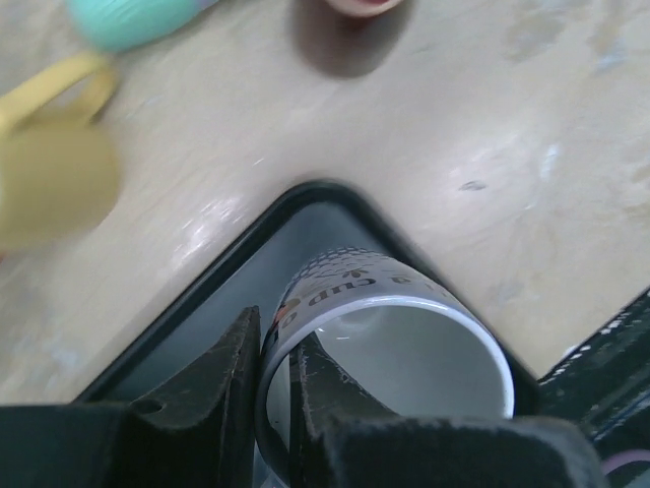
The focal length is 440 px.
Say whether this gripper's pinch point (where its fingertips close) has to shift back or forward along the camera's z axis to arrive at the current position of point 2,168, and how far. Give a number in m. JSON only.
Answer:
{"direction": "forward", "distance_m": 0.025}

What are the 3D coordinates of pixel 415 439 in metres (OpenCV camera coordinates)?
(0.007, 0.014, 0.032)

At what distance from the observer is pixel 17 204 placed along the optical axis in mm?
181

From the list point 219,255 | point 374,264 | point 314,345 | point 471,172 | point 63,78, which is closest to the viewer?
point 314,345

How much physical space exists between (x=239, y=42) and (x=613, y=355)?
1.085ft

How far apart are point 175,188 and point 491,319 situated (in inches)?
9.12

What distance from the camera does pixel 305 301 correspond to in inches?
5.05

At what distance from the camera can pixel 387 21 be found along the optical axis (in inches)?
10.31

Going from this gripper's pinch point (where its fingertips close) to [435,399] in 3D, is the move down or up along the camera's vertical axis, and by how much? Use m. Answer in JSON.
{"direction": "down", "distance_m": 0.027}

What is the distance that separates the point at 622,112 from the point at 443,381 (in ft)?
0.79

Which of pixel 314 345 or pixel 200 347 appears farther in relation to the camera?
pixel 200 347

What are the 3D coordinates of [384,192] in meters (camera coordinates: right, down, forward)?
(0.038, -0.033, 0.285)

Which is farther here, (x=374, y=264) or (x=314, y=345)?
(x=374, y=264)

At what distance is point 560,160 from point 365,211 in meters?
0.13

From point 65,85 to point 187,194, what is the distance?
93mm

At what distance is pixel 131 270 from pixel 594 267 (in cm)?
31.4

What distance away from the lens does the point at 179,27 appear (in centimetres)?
23.2

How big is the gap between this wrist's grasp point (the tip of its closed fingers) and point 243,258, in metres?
0.14

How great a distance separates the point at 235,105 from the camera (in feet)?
0.88

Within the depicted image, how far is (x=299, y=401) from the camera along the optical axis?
74mm

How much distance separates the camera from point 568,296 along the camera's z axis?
1.016 feet

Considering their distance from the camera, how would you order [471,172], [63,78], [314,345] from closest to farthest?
1. [314,345]
2. [63,78]
3. [471,172]

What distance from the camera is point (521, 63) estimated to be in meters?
0.27

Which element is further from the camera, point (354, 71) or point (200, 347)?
point (200, 347)

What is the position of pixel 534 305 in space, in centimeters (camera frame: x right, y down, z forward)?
(14.5, 4.3, 30.9)

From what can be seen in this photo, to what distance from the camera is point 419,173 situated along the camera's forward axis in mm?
284

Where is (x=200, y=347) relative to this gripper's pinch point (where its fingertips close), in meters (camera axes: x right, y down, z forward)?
(-0.069, 0.046, 0.149)
